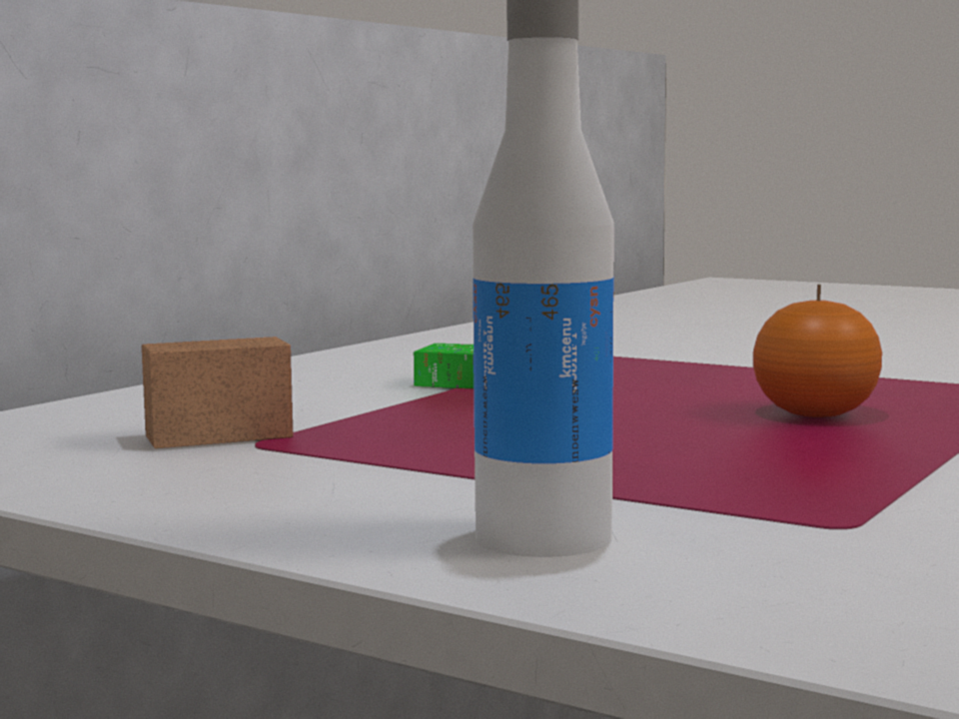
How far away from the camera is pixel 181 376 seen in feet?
2.62

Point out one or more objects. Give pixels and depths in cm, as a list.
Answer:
- box (217, 391): 80.5 cm

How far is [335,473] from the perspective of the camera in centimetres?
73.9

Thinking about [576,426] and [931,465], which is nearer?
[576,426]

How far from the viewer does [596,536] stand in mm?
593

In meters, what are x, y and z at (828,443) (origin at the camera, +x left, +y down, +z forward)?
(-0.199, 0.048, 0.796)

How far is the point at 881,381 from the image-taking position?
1003 millimetres

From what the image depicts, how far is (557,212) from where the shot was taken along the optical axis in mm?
566

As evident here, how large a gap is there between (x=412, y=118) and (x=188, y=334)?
364 millimetres

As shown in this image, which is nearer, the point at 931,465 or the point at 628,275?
the point at 931,465

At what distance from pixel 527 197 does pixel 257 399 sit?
302mm

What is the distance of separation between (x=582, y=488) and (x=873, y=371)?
33.1cm

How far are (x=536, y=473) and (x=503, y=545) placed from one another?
36 millimetres

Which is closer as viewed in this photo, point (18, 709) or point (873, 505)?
point (873, 505)

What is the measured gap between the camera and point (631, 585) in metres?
0.55

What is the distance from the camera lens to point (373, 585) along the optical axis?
549mm

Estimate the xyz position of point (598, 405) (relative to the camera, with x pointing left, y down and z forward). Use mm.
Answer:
(-50, 19, 585)

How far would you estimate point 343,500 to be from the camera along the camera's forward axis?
0.68 meters
